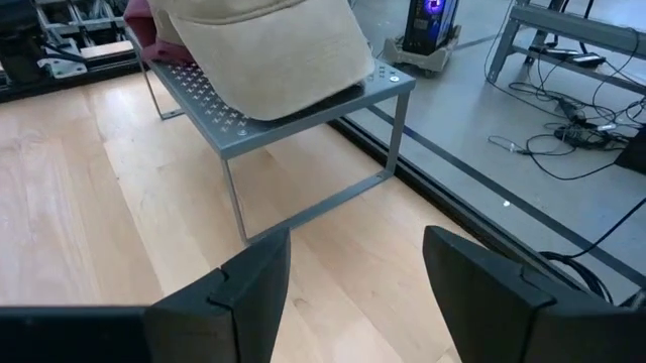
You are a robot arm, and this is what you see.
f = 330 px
the spot at (603, 256) camera depth - 1.36 m.
the spot at (510, 115) camera depth - 2.17 m.
the spot at (490, 23) camera depth - 3.49 m.
the spot at (506, 63) camera depth - 2.76 m.
